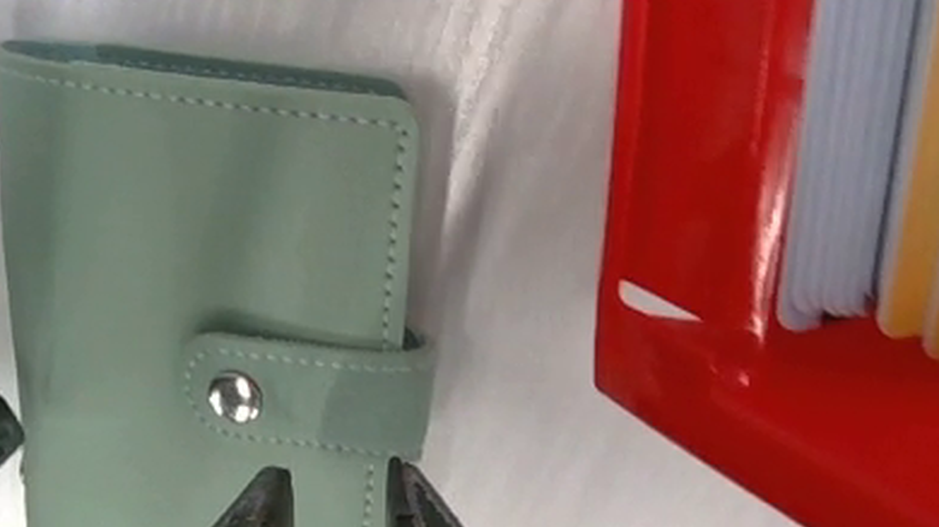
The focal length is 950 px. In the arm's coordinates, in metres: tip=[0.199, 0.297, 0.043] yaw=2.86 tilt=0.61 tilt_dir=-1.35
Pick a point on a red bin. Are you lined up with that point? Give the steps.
Red bin: at (728, 133)
Spot straight below the gripper: (372, 440)
Offset right in the image ≈ 0.050 m
Offset up in the image ≈ 0.057 m
Image right, in the arm's axes = (cos(yaw), sin(yaw)) = (cos(2.86), sin(2.86)) = (-0.961, 0.278)
Image up, in the arm's axes = (-sin(yaw), cos(yaw)) = (-0.278, -0.961)
Move = offset right × image right + offset up × image up = 0.050 × (-0.961, 0.278) + 0.057 × (-0.278, -0.961) = (-0.064, -0.041) m
Goal = tip + move = (0.199, 0.297) + (-0.064, -0.041) = (0.135, 0.256) m
Length of the move = √((-0.064)² + (-0.041)²) = 0.076 m
Lined up (within 0.02 m)? 0.076 ≥ 0.02, so no
